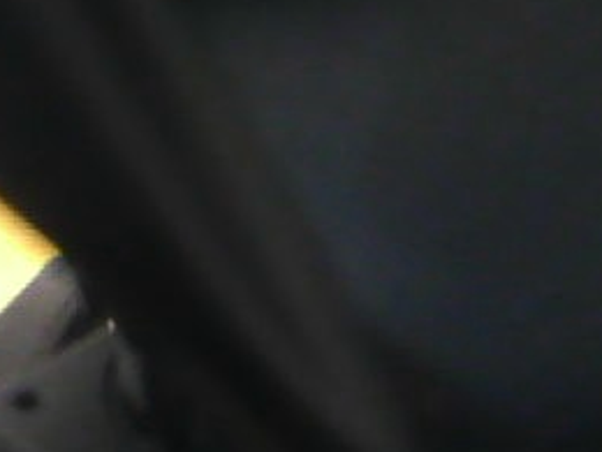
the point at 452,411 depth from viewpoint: 5.3 centimeters
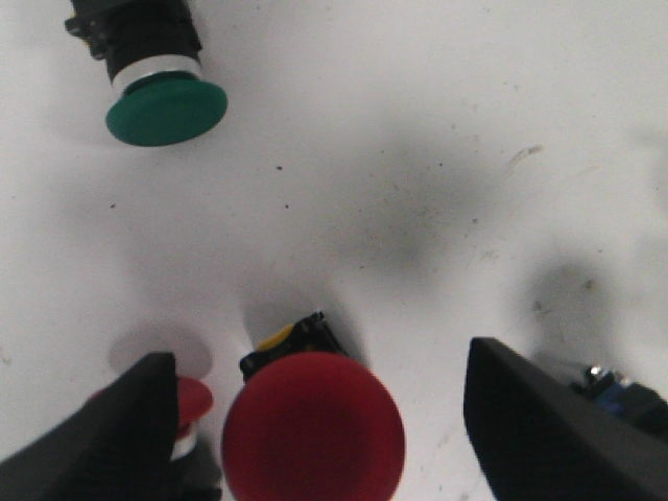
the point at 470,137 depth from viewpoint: 19.5 centimeters
